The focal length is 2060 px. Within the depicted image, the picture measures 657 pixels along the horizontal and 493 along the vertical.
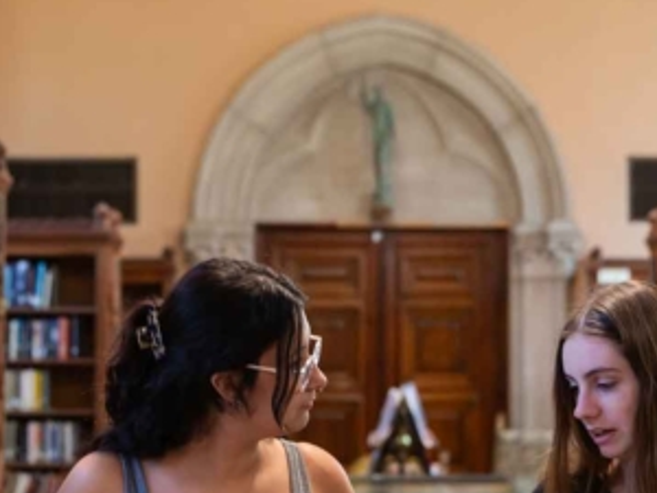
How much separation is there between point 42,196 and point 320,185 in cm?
209

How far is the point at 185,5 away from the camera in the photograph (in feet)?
50.3

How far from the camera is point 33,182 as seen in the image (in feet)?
49.8

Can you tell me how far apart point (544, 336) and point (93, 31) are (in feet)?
13.2

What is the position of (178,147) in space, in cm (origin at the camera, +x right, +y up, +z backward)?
(-111, 73, -1523)

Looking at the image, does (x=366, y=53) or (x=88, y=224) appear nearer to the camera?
(x=88, y=224)

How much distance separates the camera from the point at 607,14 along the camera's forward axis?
15273 millimetres

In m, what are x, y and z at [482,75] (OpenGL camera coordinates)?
(1.14, 1.26, -15.25)

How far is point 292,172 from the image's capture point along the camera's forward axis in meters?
15.6

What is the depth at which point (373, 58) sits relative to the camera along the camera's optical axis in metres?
15.3

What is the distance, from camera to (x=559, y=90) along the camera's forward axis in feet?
50.1

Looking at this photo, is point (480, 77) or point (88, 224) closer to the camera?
point (88, 224)

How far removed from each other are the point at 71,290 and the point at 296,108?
14.7 feet

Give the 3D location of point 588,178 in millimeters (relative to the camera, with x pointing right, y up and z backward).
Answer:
(1916, 501, -15203)

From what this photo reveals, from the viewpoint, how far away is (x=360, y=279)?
614 inches

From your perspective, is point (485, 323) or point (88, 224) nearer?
point (88, 224)

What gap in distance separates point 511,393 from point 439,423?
605 millimetres

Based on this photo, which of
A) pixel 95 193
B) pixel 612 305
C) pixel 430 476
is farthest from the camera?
pixel 95 193

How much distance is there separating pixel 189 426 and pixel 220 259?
249 mm

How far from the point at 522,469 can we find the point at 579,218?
6.51 feet

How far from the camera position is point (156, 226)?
15228 mm

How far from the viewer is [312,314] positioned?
15.4m

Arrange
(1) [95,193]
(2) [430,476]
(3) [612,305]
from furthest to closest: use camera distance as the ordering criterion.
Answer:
1. (1) [95,193]
2. (2) [430,476]
3. (3) [612,305]
